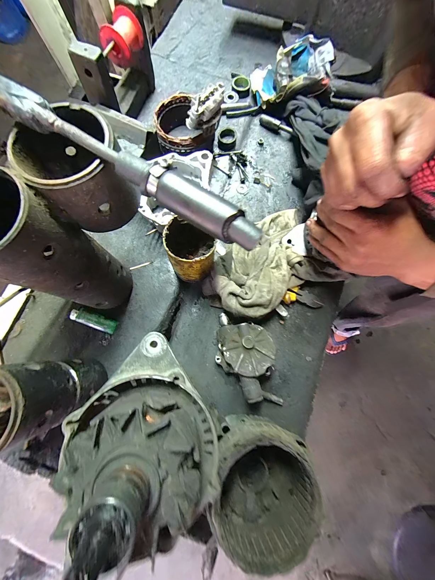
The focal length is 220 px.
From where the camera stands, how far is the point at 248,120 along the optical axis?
48.1 centimetres

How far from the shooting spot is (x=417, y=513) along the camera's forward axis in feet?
3.49

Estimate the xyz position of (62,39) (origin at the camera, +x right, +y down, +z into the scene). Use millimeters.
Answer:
(-505, -819, 703)

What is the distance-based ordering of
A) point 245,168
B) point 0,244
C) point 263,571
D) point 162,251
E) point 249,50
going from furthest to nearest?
point 249,50 > point 245,168 > point 162,251 > point 263,571 > point 0,244

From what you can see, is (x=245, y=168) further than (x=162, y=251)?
Yes

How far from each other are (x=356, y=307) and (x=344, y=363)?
445 mm

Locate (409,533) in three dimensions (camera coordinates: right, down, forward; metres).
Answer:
(0.911, 1.153, 1.020)

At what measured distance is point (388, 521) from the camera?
1.02 m

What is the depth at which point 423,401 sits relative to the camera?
1115 millimetres

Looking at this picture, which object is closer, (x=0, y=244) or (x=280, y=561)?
(x=0, y=244)

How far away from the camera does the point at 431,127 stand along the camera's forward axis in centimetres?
16.4

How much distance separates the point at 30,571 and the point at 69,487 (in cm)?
203.5

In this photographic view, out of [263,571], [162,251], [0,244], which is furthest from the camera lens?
[162,251]

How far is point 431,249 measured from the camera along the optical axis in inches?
9.88

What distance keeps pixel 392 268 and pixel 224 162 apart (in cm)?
37.0

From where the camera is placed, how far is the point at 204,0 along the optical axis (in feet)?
1.86

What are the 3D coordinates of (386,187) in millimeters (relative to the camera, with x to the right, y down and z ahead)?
(144, -88, 183)

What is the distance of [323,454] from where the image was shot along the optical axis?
3.613 feet

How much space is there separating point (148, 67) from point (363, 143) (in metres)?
0.48

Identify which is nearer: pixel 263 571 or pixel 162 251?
pixel 263 571

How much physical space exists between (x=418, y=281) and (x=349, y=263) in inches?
3.58

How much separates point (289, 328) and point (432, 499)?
141.7 cm

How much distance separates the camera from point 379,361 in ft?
3.75
